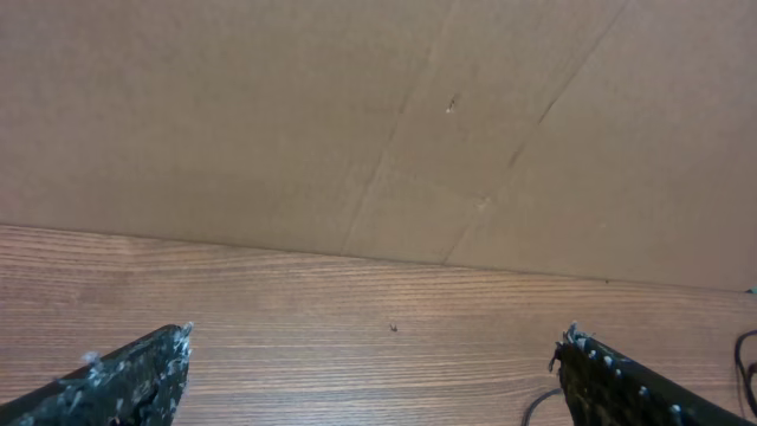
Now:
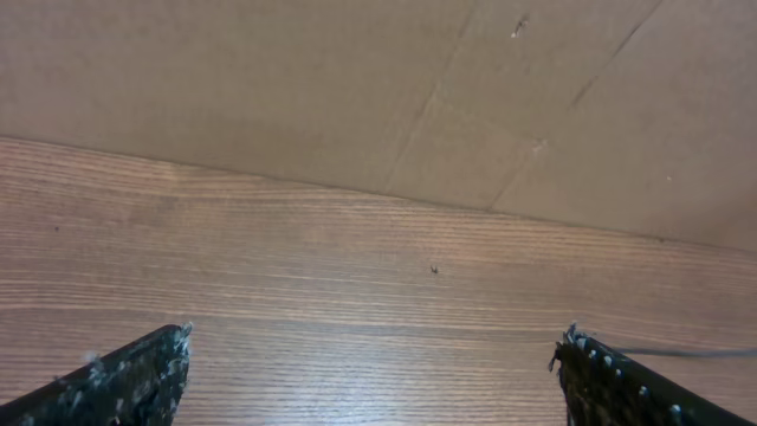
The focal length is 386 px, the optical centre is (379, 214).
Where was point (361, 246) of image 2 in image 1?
[320, 309]
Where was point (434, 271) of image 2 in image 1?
[393, 329]
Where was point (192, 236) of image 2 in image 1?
[146, 311]
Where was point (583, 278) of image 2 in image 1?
[537, 325]
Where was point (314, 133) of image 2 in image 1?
[270, 202]
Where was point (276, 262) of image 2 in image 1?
[234, 332]
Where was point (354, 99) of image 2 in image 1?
[307, 171]
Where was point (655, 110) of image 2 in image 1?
[581, 168]
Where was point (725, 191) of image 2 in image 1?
[653, 234]
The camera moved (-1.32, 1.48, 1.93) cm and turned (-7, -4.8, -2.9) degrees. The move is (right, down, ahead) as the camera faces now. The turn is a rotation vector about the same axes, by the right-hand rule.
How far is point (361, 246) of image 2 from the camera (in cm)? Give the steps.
Match in image 1: (320, 309)
Lens distortion: small
With the camera's turn undone = (320, 309) rotated by (7, 4.8, 2.9) degrees = (350, 257)
Shift in x = 350 − 361 = -11 px
Pixels from centre = 350 − 379 = -29 px
Depth = (focal length × move right − pixels from centre × move ahead) ÷ shift = (386 × (-1.32) − (-29) × 1.93) ÷ (-11) = (-509.52 − (-55.97)) ÷ (-11) = -453.55 ÷ (-11) = 41.2 cm
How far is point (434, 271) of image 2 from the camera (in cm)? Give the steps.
Match in image 1: (393, 329)
Lens distortion: small
With the camera's turn undone = (393, 329) rotated by (7, 4.8, 2.9) degrees = (420, 281)
Shift in x = 420 − 434 = -14 px
Pixels from centre = 420 − 379 = 41 px
Depth = (focal length × move right − pixels from centre × move ahead) ÷ shift = (386 × (-1.32) − 41 × 1.93) ÷ (-14) = (-509.52 − 79.13) ÷ (-14) = -588.65 ÷ (-14) = 42.0 cm
